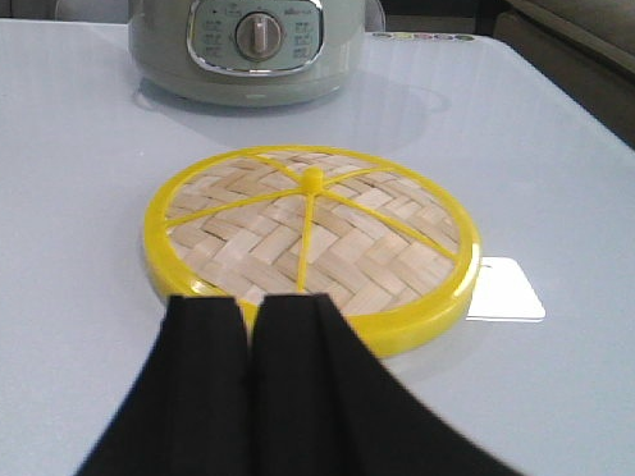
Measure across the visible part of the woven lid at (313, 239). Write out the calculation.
Real size ~ 21.1 cm
Edges: (154, 199), (474, 280)
Apparent size = sqrt((474 - 154)**2 + (280 - 199)**2) = 330 px
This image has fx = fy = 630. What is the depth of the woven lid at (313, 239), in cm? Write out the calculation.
Distance from the camera = focal length * real size / apparent size = 630 * 21.1 / 330 = 40.3 cm
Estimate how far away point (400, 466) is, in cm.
6.8
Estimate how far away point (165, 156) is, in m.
0.535
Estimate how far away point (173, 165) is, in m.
0.522
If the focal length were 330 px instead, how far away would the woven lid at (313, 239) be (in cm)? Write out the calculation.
Distance from the camera = focal length * real size / apparent size = 330 * 21.1 / 330 = 21.1 cm
